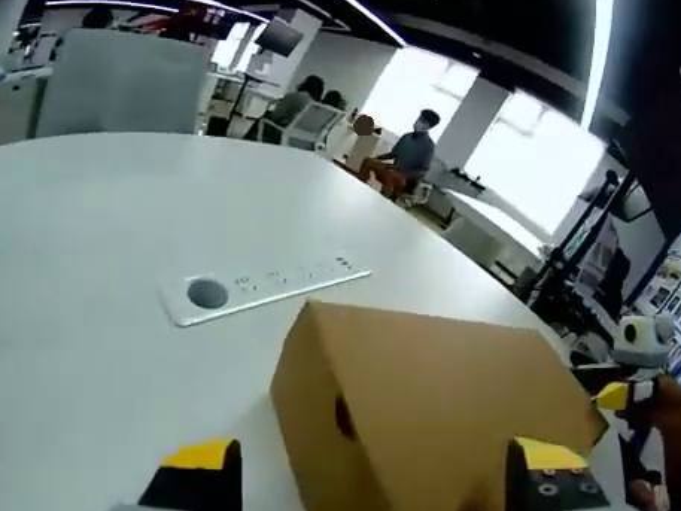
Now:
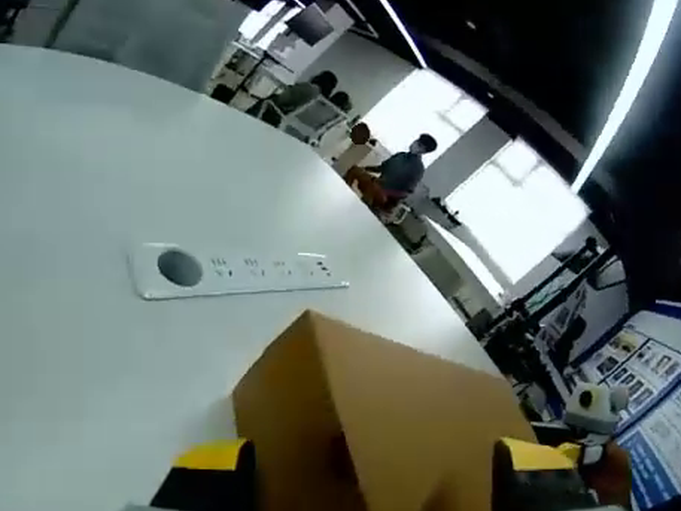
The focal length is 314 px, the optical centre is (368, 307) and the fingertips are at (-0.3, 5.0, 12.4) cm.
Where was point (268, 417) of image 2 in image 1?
[296, 404]
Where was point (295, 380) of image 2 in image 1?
[308, 367]
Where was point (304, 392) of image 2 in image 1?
[317, 376]
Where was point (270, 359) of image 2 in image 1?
[288, 352]
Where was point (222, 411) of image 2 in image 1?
[264, 405]
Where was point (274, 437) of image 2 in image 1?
[304, 421]
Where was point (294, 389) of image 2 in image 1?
[309, 375]
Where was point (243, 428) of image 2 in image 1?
[281, 414]
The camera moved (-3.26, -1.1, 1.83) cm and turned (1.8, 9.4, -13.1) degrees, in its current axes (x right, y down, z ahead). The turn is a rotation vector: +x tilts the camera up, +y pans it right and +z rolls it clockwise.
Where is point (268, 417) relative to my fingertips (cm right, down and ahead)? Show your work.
Same point in image 1: (296, 404)
Lens distortion: small
Corrected for the turn = (296, 404) rotated by (-1.8, -9.4, 13.1) degrees = (215, 395)
Shift in x = 215 − 268 = -53 px
Pixels from centre = 215 − 368 = -153 px
Depth = (focal length × move right − pixels from centre × move ahead) ÷ shift = (314 × (-3.26) − (-153) × 1.83) ÷ (-53) = (-1023.64 − (-279.99)) ÷ (-53) = -743.65 ÷ (-53) = 14.0 cm
Right of the camera ≈ -4.8 cm
Down from the camera ≈ 5.3 cm
From the fingertips = (right, down, depth) − fingertips = (-4.8, 5.3, 14.0) − (-0.3, 5.0, 12.4) = (-4.5, 0.3, 1.6) cm
Between the fingers? no
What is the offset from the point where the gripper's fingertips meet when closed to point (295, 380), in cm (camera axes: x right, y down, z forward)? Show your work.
Same point in image 1: (308, 367)
Lens distortion: small
Corrected for the turn = (308, 367) rotated by (-1.8, -9.4, 13.1) degrees = (238, 358)
Shift in x = 238 − 295 = -57 px
Pixels from centre = 238 − 368 = -130 px
Depth = (focal length × move right − pixels from centre × move ahead) ÷ shift = (314 × (-3.26) − (-130) × 1.83) ÷ (-57) = (-1023.64 − (-237.9)) ÷ (-57) = -785.74 ÷ (-57) = 13.8 cm
Right of the camera ≈ -3.3 cm
Down from the camera ≈ 3.3 cm
From the fingertips = (right, down, depth) − fingertips = (-3.3, 3.3, 13.8) − (-0.3, 5.0, 12.4) = (-3.0, -1.7, 1.4) cm
Between the fingers? maybe
